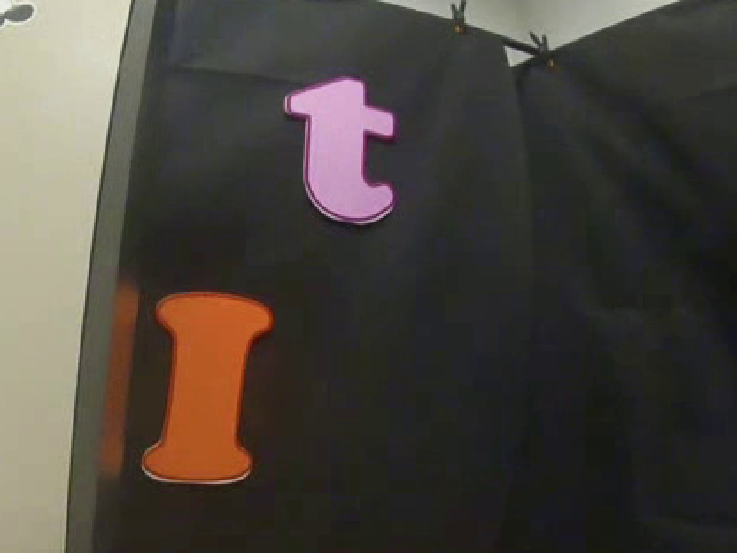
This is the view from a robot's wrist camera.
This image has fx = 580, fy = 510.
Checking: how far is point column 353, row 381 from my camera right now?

900mm

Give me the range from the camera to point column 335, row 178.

943mm

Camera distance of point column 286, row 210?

904mm

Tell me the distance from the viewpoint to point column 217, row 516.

791mm

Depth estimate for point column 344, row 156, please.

955mm

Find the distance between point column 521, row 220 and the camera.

1059mm

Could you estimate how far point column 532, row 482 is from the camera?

956mm

